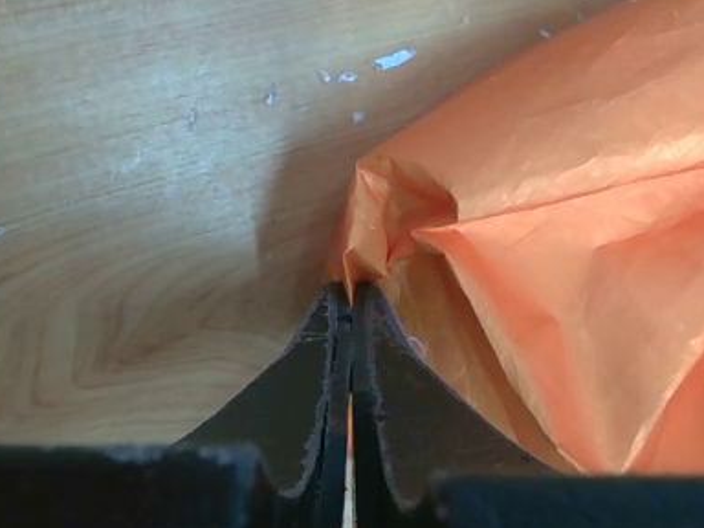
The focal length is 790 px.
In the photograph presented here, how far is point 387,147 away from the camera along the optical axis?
13.2 centimetres

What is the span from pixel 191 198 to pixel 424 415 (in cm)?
6.5

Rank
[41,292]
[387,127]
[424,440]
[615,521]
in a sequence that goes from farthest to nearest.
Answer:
[387,127] > [41,292] > [424,440] > [615,521]

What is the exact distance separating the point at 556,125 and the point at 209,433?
7.9cm

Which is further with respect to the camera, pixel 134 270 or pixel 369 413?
pixel 134 270

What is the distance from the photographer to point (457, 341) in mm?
134

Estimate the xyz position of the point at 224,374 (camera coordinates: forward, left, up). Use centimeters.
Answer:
(14.6, 2.3, -2.0)

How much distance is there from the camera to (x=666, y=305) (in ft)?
0.473

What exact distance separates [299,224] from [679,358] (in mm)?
72

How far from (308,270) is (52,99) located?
0.179 ft

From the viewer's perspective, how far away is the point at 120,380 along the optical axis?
0.136m

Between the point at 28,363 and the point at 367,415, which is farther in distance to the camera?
the point at 28,363

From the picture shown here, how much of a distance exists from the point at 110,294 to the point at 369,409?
0.061 m

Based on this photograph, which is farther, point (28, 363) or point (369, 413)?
point (28, 363)

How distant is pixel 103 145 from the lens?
126 millimetres

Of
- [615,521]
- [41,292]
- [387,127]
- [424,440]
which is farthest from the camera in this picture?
[387,127]

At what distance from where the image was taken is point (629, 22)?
139 millimetres

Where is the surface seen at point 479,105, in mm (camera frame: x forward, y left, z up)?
(134, -22, 27)

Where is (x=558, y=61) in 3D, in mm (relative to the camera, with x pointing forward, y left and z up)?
(138, -37, 36)

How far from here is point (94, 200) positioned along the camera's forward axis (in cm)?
12.7

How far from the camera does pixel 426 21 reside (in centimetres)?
15.0

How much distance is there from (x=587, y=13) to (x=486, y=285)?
0.075m

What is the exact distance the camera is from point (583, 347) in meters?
0.140
